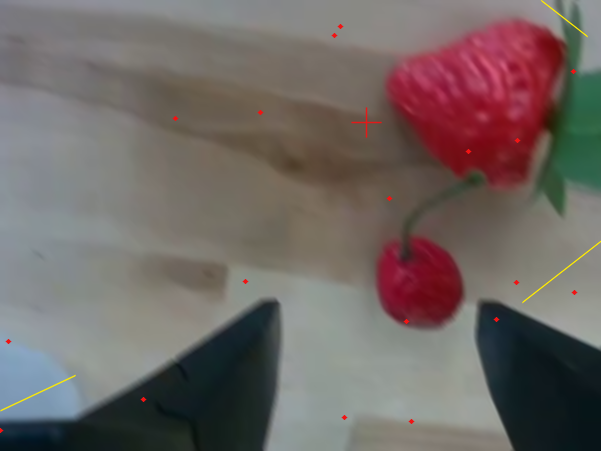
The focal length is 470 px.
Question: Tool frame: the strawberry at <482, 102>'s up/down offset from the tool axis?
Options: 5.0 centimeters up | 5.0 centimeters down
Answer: 5.0 centimeters up

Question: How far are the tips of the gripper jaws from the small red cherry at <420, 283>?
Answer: 1.1 centimeters

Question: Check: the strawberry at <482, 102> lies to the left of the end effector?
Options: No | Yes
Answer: No

